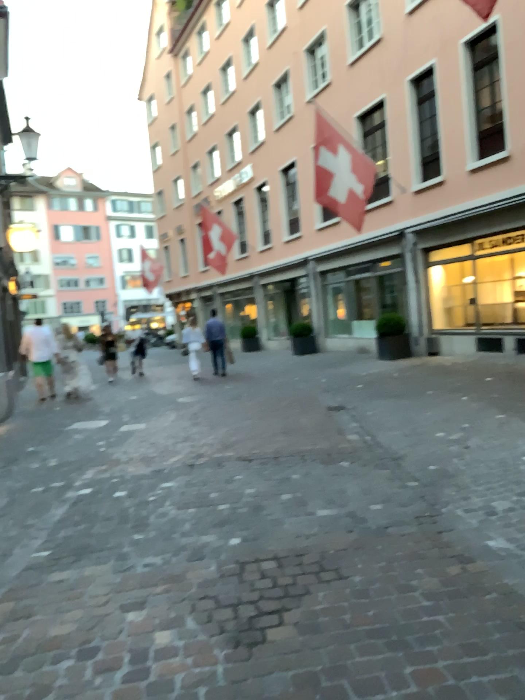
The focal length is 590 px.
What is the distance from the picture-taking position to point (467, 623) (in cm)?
235

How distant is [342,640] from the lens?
2.28 meters

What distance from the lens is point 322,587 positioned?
8.95 ft

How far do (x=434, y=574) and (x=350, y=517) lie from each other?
92cm

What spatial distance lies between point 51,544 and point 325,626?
1.97m

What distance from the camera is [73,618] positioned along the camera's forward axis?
2.64m

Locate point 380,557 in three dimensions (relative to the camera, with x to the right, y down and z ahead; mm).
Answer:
(615, 1116, 3031)

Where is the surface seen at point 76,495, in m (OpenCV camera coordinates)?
(-1.45, 1.20, 4.59)

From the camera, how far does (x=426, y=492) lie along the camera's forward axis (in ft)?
13.3

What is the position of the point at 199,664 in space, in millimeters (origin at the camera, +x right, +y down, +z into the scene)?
(-231, 1206, 2191)

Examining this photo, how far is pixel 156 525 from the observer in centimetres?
377

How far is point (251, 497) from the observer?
13.8 ft

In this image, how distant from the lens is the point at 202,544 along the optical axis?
3393 mm

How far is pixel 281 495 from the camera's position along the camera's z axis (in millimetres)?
4219
